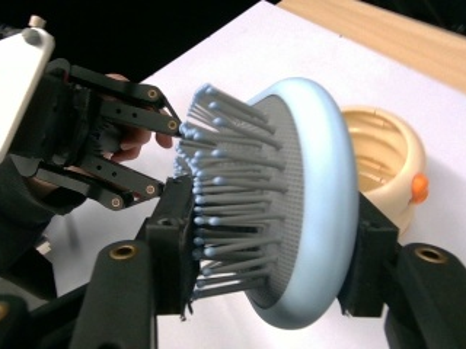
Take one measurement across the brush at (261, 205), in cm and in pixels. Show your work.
True size ≈ 4.0 cm
Endpoints: (194, 211), (357, 197)
Apparent size = √((357 − 194)² + (211 − 197)²) = 164 px
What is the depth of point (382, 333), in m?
0.246
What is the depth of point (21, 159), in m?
0.188
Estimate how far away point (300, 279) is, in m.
0.074
